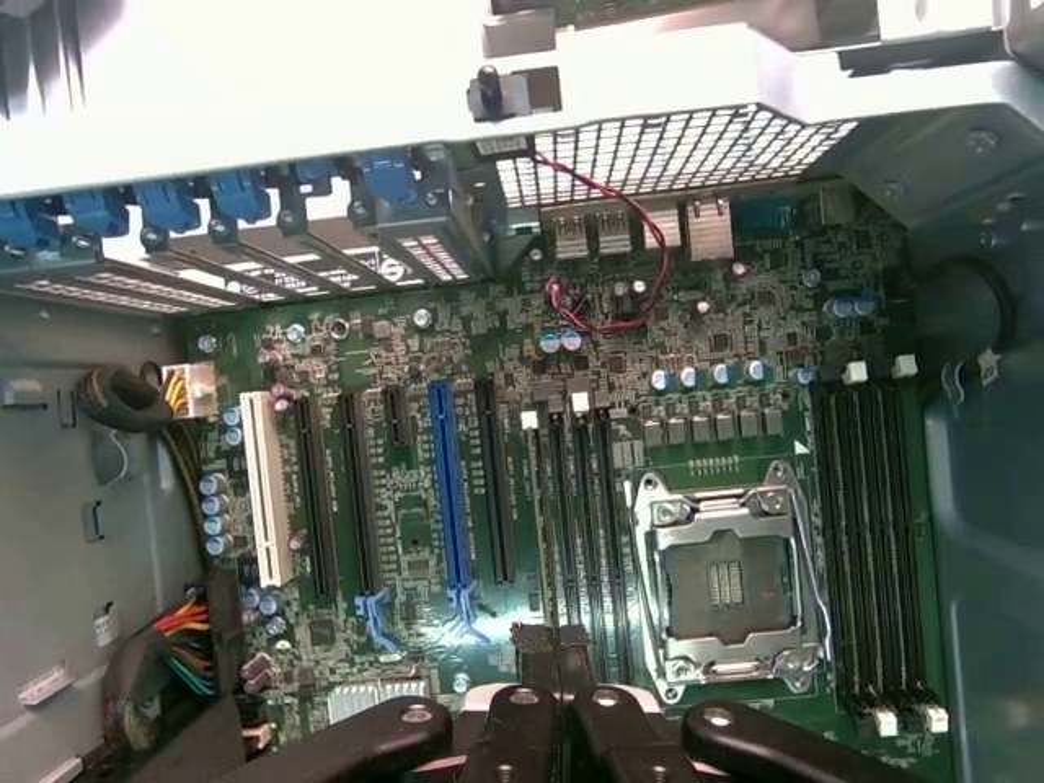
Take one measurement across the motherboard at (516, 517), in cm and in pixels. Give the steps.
Physical size ≈ 32.2 cm
Opposite edges: (208, 547), (925, 478)
Size in the image = √((925 - 208)² + (547 - 478)²) = 720 px
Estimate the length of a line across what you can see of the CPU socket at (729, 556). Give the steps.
Physical size ≈ 8.4 cm
Opposite edges: (724, 490), (739, 679)
Size in the image = √((739 - 724)² + (679 - 490)²) = 190 px
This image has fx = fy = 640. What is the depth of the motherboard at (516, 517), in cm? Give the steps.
Distance = focal length · physical size / size in the image = 640 · 32.2 / 720 = 28.6 cm
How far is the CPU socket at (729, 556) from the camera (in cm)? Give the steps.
Distance = focal length · physical size / size in the image = 640 · 8.4 / 190 = 28.3 cm
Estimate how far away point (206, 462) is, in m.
0.30
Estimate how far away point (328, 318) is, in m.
0.29
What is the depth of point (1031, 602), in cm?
22.7
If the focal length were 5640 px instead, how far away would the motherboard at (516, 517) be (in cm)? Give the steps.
Distance = focal length · physical size / size in the image = 5640 · 32.2 / 720 = 252.2 cm
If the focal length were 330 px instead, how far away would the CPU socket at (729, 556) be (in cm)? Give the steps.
Distance = focal length · physical size / size in the image = 330 · 8.4 / 190 = 14.6 cm
